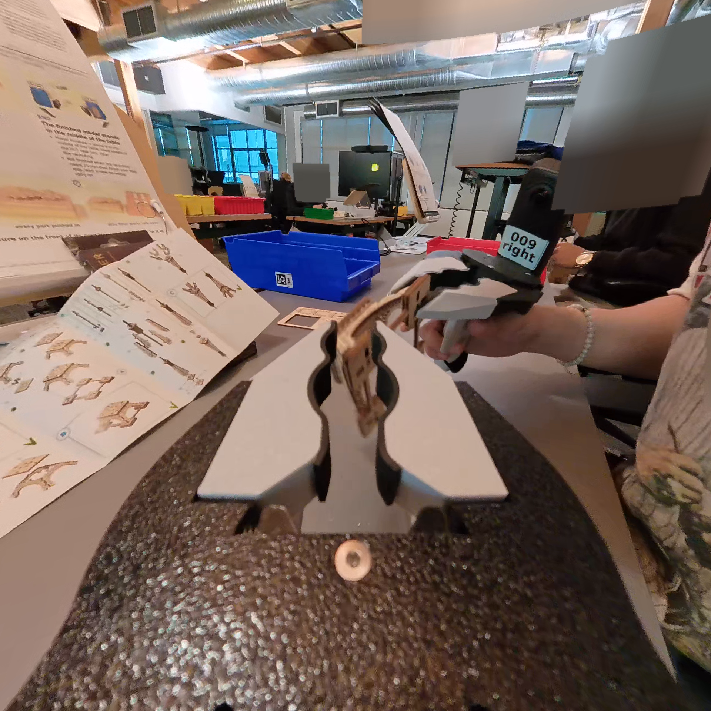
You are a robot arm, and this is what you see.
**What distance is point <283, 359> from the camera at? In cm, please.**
Roughly 10.7 cm.

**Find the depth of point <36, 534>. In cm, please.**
Around 18.0 cm.

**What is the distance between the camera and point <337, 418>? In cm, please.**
I'd estimate 28.9 cm.

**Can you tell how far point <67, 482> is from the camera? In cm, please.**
About 21.0 cm.

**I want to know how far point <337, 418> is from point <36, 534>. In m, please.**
It's about 0.211 m.

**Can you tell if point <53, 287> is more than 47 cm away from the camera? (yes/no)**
No

